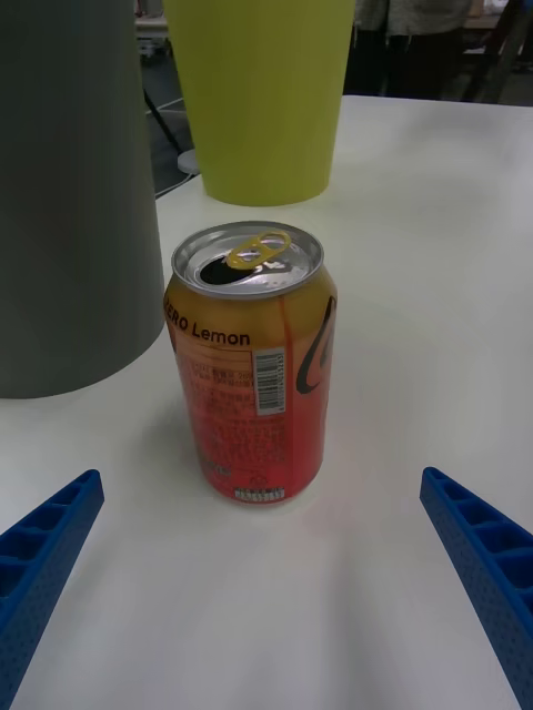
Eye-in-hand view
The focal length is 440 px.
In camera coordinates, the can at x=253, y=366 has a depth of one hundred fifty-three millimetres.
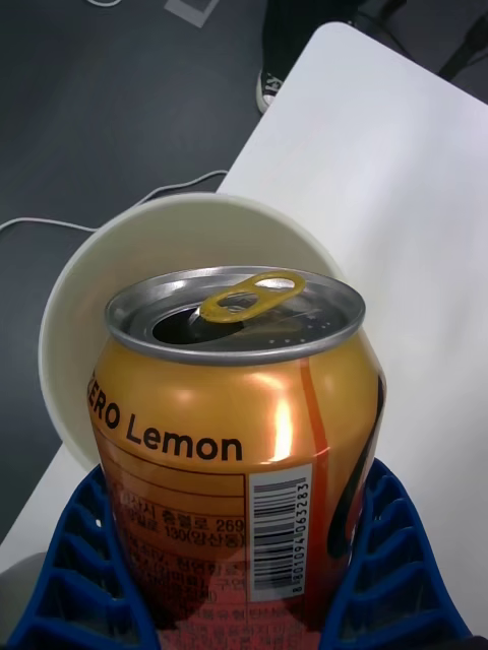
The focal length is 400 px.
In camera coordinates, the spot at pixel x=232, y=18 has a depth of one thousand four hundred seventy-three millimetres.
